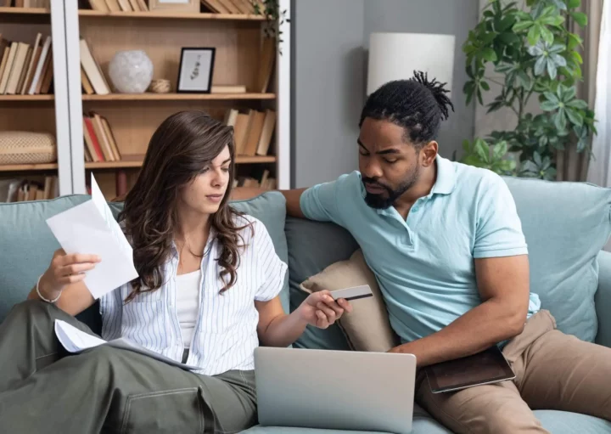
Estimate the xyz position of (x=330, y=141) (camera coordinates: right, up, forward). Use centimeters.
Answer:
(13, 39, 383)

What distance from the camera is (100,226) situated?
142 cm

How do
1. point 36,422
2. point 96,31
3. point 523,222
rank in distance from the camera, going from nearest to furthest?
point 36,422 < point 523,222 < point 96,31

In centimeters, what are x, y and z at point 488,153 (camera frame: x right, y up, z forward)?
(83, 29, 339)

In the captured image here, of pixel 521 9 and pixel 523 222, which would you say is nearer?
pixel 523 222

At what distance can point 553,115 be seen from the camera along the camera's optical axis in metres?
3.29

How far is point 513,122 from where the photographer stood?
13.1 ft

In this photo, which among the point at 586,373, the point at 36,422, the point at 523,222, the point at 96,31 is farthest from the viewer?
the point at 96,31

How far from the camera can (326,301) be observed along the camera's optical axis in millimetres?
1595

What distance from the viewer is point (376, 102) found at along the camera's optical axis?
6.03ft

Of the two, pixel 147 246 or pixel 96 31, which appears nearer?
pixel 147 246

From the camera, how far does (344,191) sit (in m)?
1.95

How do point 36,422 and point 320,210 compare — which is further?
point 320,210

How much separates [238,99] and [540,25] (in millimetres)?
1506

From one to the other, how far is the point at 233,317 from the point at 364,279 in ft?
1.22

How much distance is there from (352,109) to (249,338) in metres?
2.28

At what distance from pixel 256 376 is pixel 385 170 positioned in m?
0.60

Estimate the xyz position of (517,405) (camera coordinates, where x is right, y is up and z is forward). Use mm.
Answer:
(444, -395, 1574)

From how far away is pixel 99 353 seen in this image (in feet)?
4.72

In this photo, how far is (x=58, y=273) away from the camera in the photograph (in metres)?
1.47

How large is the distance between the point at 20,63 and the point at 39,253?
6.05 feet

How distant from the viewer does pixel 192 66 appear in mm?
3627

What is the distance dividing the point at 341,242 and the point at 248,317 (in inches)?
15.1
